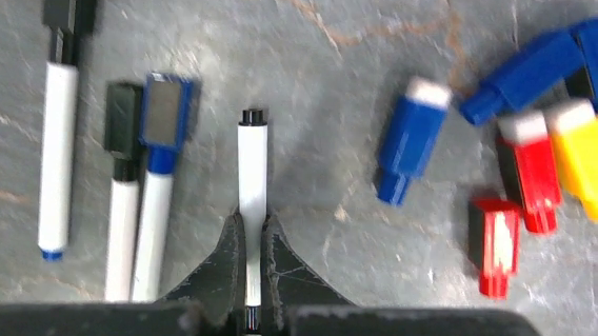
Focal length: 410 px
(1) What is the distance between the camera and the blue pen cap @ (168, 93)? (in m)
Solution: 0.129
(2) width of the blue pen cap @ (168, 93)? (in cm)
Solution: 1.5
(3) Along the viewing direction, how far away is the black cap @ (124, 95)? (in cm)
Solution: 13.1
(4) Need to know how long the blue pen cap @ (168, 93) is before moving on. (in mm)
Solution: 33
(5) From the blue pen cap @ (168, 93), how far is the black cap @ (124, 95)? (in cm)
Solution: 1.5
